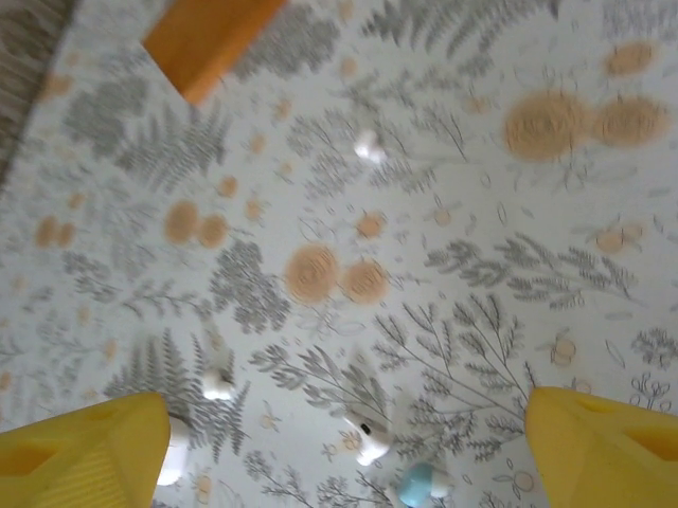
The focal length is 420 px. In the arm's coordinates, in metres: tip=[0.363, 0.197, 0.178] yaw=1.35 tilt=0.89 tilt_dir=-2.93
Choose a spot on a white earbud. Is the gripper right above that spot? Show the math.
White earbud: pixel (366, 439)
Going straight down, the gripper lands at: (476, 404)
Offset right in the image ≈ -0.060 m
Offset up in the image ≈ -0.017 m
Image right, in the arm's axes = (cos(yaw), sin(yaw)) = (cos(1.35), sin(1.35)) = (0.219, 0.976)
Image up, in the arm's axes = (-sin(yaw), cos(yaw)) = (-0.976, 0.219)
Move = offset right * image right + offset up * image up = -0.060 * (0.219, 0.976) + (-0.017) * (-0.976, 0.219) = (0.003, -0.062) m
New position = tip + move = (0.363, 0.197) + (0.003, -0.062) = (0.366, 0.135) m
Distance to move = sqrt(0.003^2 + (-0.062)^2) = 0.062 m
Lined up (within 0.02 m)? 0.062 >= 0.02, so no
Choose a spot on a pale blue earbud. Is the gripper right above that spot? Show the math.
Pale blue earbud: pixel (418, 487)
Going straight down, the gripper lands at: (476, 404)
Offset right in the image ≈ -0.031 m
Offset up in the image ≈ -0.041 m
Image right, in the arm's axes = (cos(yaw), sin(yaw)) = (cos(1.35), sin(1.35)) = (0.219, 0.976)
Image up, in the arm's axes = (-sin(yaw), cos(yaw)) = (-0.976, 0.219)
Move = offset right * image right + offset up * image up = -0.031 * (0.219, 0.976) + (-0.041) * (-0.976, 0.219) = (0.033, -0.039) m
New position = tip + move = (0.363, 0.197) + (0.033, -0.039) = (0.396, 0.158) m
Distance to move = sqrt(0.033^2 + (-0.039)^2) = 0.051 m
Lined up (within 0.02 m)? 0.051 >= 0.02, so no
